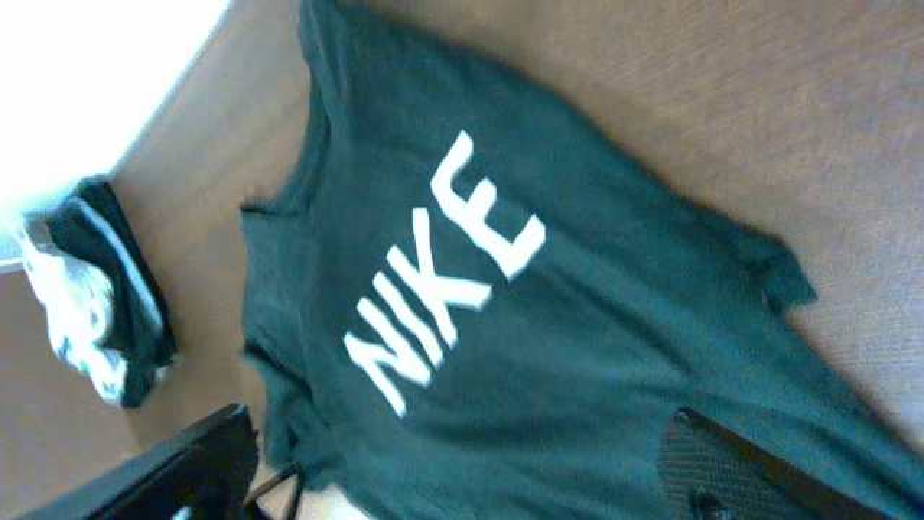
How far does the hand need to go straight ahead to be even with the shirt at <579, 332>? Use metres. 0.16 m
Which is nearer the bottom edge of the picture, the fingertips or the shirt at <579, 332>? the fingertips
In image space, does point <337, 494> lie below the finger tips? yes
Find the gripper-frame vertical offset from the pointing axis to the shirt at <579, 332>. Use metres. 0.08 m down
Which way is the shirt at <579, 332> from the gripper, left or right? right
